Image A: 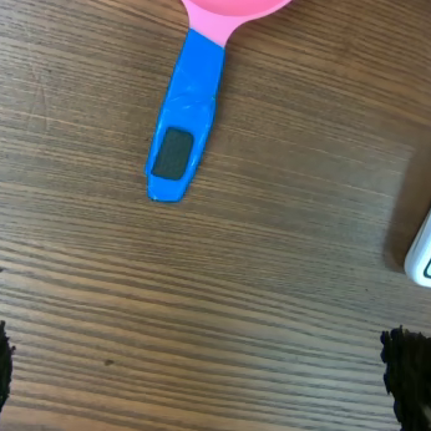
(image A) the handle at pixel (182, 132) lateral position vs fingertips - 11 mm left.
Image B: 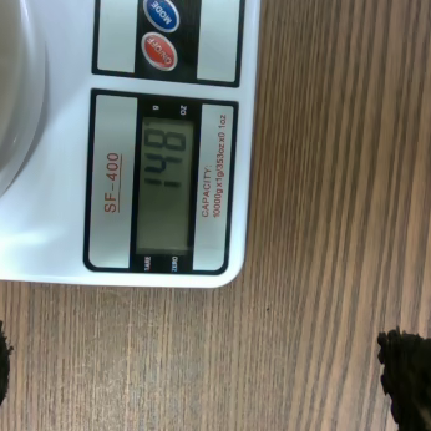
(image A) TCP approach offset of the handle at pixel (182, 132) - 114 mm.
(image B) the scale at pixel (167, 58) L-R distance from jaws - 14 mm left.
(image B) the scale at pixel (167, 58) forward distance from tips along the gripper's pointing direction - 90 mm.
